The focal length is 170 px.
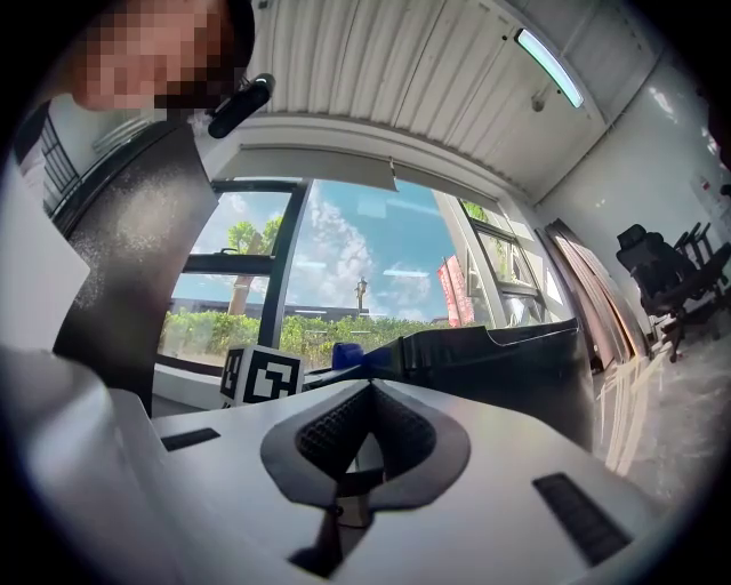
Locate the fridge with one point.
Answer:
(504, 360)

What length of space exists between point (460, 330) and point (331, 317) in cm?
92.7

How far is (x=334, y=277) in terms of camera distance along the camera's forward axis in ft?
3.63

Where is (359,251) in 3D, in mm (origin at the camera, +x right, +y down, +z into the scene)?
(-96, -322, 1255)

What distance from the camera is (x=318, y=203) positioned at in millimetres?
1326

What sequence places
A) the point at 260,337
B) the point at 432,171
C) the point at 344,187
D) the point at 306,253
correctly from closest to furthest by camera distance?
the point at 260,337
the point at 306,253
the point at 344,187
the point at 432,171

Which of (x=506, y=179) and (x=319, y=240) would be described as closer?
(x=319, y=240)

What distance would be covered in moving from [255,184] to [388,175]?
1.25 meters

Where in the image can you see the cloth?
(351,358)

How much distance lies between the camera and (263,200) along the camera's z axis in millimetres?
1166

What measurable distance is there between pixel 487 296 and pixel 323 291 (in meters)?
1.37

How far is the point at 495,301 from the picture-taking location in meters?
1.30

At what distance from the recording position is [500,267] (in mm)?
1762

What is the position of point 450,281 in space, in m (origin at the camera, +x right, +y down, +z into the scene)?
(0.690, -0.119, 1.435)

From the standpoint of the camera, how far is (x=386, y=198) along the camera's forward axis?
1.62 metres

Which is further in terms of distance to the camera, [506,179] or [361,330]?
[506,179]

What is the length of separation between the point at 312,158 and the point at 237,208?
0.88 metres

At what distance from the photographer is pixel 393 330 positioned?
43.48 inches

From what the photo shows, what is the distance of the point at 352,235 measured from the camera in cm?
129.4
